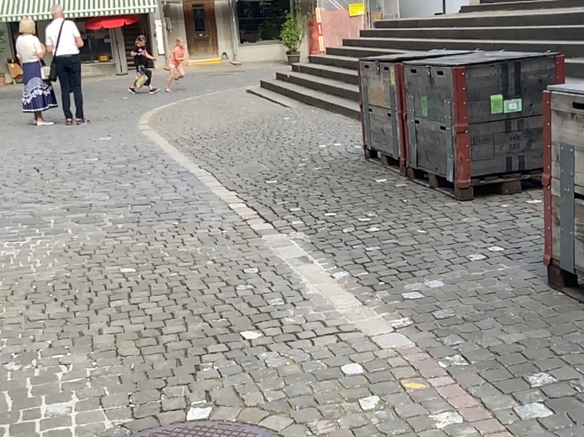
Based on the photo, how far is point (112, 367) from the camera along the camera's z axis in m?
3.80

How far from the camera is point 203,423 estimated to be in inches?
126

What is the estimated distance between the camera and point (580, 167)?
3984 mm

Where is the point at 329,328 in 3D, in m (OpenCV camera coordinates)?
(0.17, 0.49, 4.11)

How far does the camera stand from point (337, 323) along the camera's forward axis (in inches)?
164

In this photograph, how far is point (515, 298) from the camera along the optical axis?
430cm

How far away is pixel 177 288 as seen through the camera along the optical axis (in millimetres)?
4854

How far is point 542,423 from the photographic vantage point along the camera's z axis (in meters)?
2.98

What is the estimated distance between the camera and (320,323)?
418 centimetres

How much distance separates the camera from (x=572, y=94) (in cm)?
398
